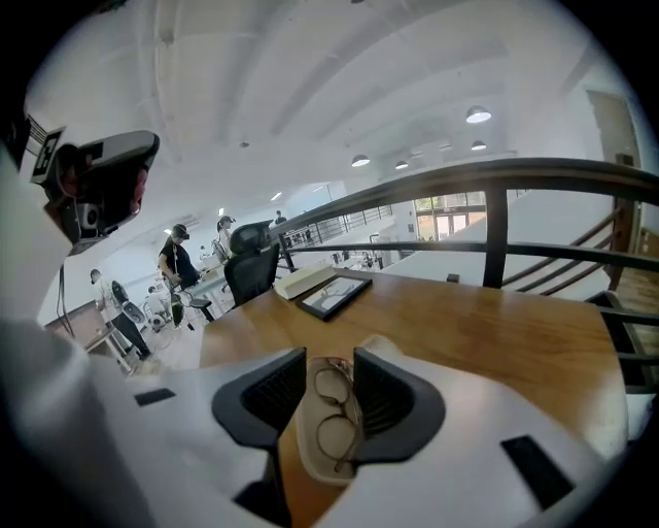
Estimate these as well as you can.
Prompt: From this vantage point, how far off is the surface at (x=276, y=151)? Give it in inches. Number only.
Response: 142.2

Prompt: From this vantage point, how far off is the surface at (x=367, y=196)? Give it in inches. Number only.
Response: 21.1

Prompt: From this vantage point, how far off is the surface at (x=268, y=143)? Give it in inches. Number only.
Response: 133.7

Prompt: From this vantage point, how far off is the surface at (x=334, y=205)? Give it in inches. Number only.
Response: 26.9

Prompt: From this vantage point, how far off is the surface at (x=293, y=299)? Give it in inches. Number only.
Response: 20.2

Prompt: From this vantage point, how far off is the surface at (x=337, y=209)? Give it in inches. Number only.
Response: 26.5

